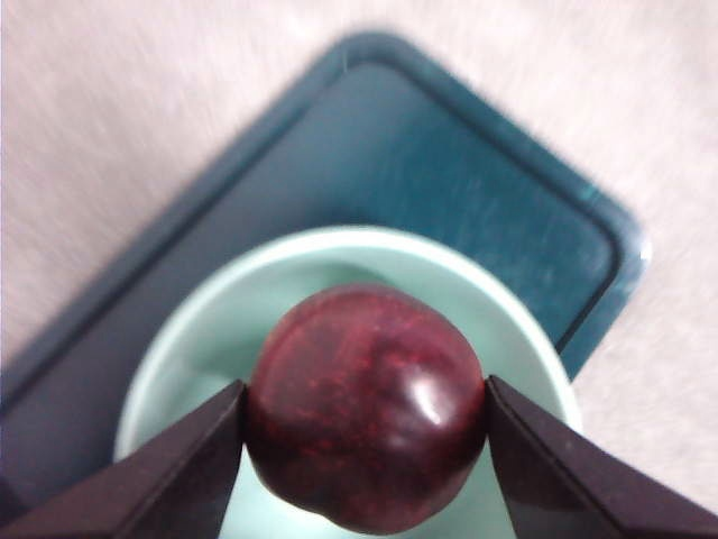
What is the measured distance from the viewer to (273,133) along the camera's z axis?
0.711 feet

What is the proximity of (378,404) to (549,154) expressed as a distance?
0.158 metres

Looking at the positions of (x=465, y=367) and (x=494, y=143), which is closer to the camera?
(x=465, y=367)

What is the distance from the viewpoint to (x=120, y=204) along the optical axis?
20.8 cm

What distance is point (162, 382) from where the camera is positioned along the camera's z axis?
143 mm

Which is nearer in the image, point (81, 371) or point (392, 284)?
point (392, 284)

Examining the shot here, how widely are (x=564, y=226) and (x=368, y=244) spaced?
10.6 cm

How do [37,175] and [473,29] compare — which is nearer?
[37,175]

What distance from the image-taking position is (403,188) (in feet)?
0.706

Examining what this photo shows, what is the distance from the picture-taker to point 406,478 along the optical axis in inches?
3.99

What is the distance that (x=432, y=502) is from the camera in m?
0.105

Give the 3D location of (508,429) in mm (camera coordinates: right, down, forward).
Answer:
(29, 32, 103)

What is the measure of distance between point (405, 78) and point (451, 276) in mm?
116

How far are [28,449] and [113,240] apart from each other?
0.266 feet

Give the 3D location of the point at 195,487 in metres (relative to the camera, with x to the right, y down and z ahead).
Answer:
(-0.031, 0.040, 0.093)

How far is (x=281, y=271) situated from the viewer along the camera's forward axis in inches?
6.19

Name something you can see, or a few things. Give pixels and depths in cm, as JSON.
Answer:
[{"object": "dark maroon plum", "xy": [367, 400], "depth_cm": 10.2}, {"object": "teal bowl", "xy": [511, 337], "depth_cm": 15.4}]

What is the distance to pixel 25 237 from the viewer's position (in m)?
0.202
